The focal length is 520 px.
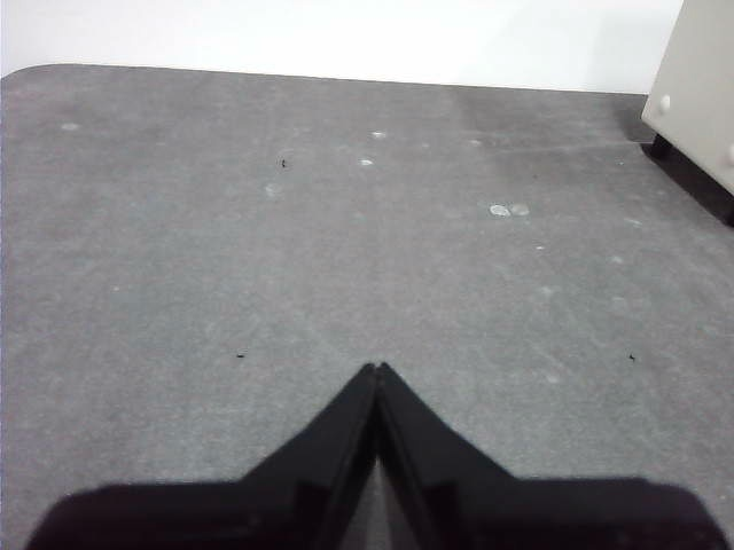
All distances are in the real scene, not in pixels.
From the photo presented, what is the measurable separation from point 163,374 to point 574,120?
543 mm

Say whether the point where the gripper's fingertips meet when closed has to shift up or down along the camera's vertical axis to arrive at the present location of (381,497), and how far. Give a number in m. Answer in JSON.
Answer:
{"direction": "down", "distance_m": 0.063}

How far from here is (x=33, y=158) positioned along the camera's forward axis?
0.443 m

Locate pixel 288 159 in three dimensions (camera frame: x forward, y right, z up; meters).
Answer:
(0.478, -0.080, 0.106)

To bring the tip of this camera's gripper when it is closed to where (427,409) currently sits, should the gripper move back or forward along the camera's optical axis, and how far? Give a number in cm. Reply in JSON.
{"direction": "back", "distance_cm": 2.2}

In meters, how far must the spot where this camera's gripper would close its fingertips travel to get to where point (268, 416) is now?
0.139

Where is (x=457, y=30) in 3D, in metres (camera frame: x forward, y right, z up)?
(0.669, 0.104, 0.314)

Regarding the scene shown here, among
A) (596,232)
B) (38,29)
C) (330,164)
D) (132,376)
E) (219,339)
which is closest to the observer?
(132,376)

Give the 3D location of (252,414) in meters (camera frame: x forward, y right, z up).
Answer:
(0.248, -0.058, -0.066)

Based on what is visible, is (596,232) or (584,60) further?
(584,60)

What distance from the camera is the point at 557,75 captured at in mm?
713

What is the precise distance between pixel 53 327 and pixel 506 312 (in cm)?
25.9

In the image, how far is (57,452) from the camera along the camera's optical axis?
22.5cm

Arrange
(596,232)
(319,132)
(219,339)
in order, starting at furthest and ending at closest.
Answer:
(319,132), (596,232), (219,339)

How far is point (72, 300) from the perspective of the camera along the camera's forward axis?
0.303 meters

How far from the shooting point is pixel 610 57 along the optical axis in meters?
0.702

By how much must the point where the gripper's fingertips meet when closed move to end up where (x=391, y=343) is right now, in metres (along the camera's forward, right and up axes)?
(0.170, 0.008, -0.009)

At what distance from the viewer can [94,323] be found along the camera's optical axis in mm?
289

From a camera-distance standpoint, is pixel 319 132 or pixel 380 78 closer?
pixel 319 132

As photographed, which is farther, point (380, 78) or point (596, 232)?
point (380, 78)

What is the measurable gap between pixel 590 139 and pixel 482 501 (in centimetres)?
58.8

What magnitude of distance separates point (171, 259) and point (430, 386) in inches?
7.49

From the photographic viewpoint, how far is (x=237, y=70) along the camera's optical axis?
2.241 feet

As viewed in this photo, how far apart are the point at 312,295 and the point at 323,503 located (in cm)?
25.6

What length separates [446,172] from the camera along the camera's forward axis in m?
0.481

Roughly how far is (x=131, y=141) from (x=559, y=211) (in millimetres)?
389

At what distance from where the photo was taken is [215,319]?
29.9 centimetres
